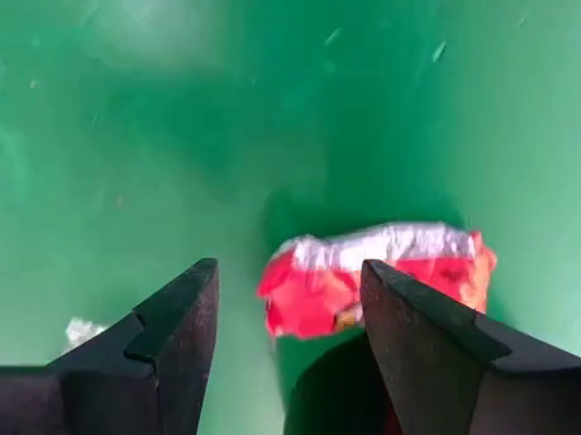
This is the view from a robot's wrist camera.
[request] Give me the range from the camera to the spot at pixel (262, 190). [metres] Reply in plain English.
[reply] I'd say 0.131m.
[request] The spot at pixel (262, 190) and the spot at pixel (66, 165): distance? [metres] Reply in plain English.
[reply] Roughly 0.061m.
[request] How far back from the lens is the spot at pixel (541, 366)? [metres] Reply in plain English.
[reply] Close to 0.059m.
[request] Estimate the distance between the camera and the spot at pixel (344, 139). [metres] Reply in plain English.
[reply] About 0.125m.
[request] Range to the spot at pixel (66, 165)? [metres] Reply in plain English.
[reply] Looks like 0.121m.
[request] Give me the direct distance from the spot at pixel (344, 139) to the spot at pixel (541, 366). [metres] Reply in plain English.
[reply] It comes to 0.081m.
